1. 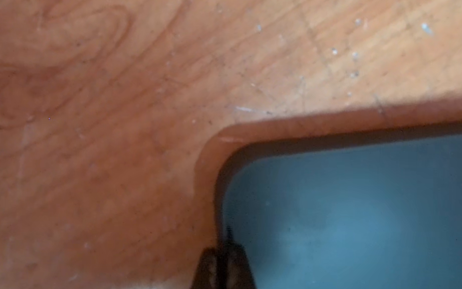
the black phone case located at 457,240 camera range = 11.6 cm
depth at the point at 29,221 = 9.4 cm
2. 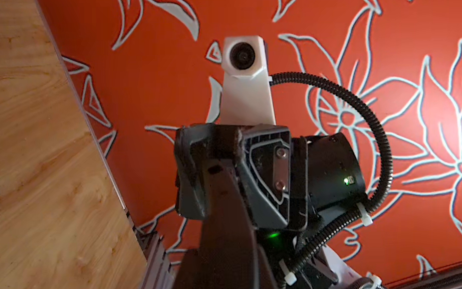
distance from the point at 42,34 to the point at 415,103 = 68.8 cm
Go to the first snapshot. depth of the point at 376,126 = 10.3 cm
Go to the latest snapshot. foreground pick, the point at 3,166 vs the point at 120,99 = The point at 3,166
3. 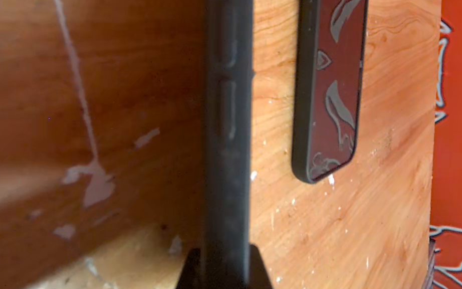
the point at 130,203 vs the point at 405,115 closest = The point at 130,203
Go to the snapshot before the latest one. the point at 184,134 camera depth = 20.9 cm
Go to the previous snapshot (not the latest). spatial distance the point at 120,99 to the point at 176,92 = 11.7 cm
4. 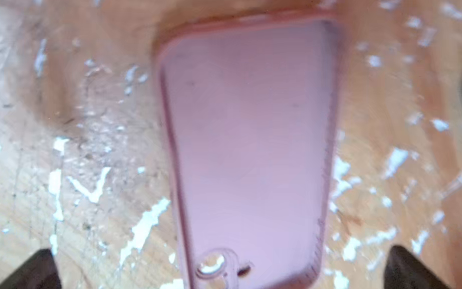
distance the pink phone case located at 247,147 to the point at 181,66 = 4.9 cm
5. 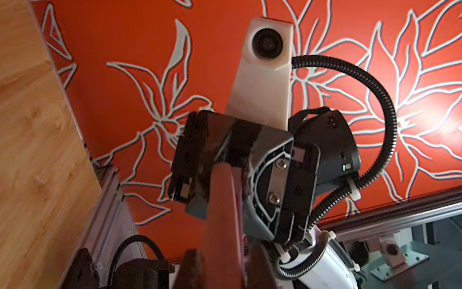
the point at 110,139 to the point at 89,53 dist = 18.4 cm
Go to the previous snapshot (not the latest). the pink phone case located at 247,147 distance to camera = 15.0 cm
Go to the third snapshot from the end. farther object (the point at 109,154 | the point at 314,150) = The point at 314,150
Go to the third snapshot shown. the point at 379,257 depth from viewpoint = 36.9 cm
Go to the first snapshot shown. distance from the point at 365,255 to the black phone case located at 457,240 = 3.0 cm
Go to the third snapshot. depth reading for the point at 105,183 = 10.5 cm
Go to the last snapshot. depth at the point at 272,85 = 24.1 cm
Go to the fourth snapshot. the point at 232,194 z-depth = 16.2 cm
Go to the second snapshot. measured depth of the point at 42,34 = 53.1 cm
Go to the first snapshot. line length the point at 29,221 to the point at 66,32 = 4.9 cm
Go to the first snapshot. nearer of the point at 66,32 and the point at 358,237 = The point at 66,32
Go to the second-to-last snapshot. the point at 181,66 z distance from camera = 11.9 cm
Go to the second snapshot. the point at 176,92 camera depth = 66.5 cm
